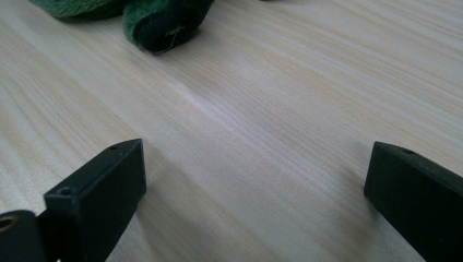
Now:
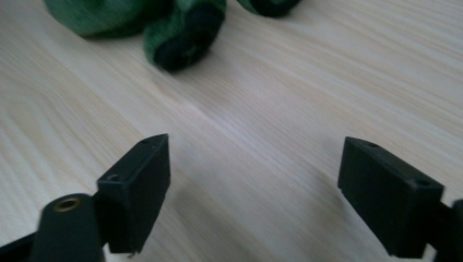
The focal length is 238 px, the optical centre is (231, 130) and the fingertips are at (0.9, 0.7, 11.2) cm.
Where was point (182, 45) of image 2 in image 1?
[166, 22]
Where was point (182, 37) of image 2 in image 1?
[166, 13]
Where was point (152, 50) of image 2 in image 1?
[132, 26]
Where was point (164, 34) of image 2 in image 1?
[146, 9]
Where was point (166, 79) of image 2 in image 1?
[148, 60]
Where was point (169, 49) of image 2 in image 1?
[152, 26]
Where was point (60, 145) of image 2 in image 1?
[31, 133]
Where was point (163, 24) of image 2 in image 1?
[146, 1]
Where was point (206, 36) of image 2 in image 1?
[193, 13]
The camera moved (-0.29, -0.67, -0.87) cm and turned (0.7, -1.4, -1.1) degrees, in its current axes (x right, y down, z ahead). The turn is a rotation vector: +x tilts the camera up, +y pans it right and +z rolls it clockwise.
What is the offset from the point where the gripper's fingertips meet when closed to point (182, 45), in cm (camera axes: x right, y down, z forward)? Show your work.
In image 1: (166, 22)
Lens distortion: small
With the camera's turn undone = (166, 22) rotated by (-0.7, 1.4, 1.1) degrees = (175, 25)
Parallax in y = 25 - 45 = -20 px
Pixels from centre = 25 - 130 = -105 px
Depth = (focal length × move down - pixels from centre × move ahead) / parallax = (238 × (-0.67) - (-105) × (-0.87)) / (-20) = (-159.46 - 91.35) / (-20) = -250.81 / (-20) = 12.5 cm
Right of the camera = (x - centre x) × depth / focal length = (182 - 231) × 12.5 / 238 = -2.6 cm
Down from the camera = (y - centre y) × depth / focal length = (45 - 130) × 12.5 / 238 = -4.5 cm
From the fingertips = (right, down, depth) - fingertips = (-2.6, -4.5, 12.5) - (0.9, 0.7, 11.2) = (-3.5, -5.2, 1.3) cm
Would the fingertips close on that exact spot? no
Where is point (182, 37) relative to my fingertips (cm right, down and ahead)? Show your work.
In image 1: (166, 13)
Lens distortion: small
With the camera's turn undone = (166, 13) rotated by (-0.7, 1.4, 1.1) degrees = (175, 16)
Parallax in y = 16 - 37 = -21 px
Pixels from centre = 16 - 130 = -114 px
Depth = (focal length × move down - pixels from centre × move ahead) / parallax = (238 × (-0.67) - (-114) × (-0.87)) / (-21) = (-159.46 - 99.18) / (-21) = -258.64 / (-21) = 12.3 cm
Right of the camera = (x - centre x) × depth / focal length = (182 - 231) × 12.3 / 238 = -2.5 cm
Down from the camera = (y - centre y) × depth / focal length = (37 - 130) × 12.3 / 238 = -4.8 cm
From the fingertips = (right, down, depth) - fingertips = (-2.5, -4.8, 12.3) - (0.9, 0.7, 11.2) = (-3.4, -5.5, 1.1) cm
Would the fingertips close on that exact spot? no
